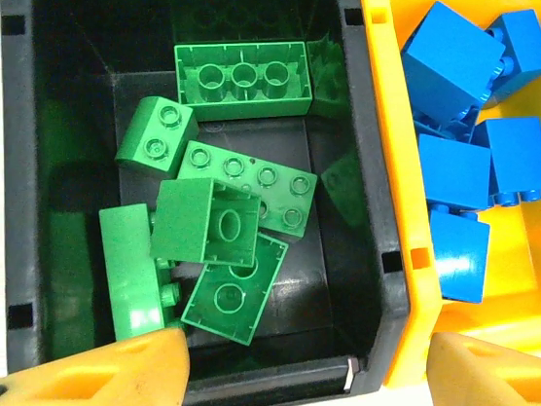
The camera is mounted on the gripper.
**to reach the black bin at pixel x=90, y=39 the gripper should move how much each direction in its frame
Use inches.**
left 3.8, up 2.6, forward 4.4

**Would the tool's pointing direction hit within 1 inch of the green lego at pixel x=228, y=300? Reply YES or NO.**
NO.

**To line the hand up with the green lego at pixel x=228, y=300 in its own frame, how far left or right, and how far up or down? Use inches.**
left 1.4, down 1.5

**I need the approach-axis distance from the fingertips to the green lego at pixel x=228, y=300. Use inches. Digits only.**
2.6

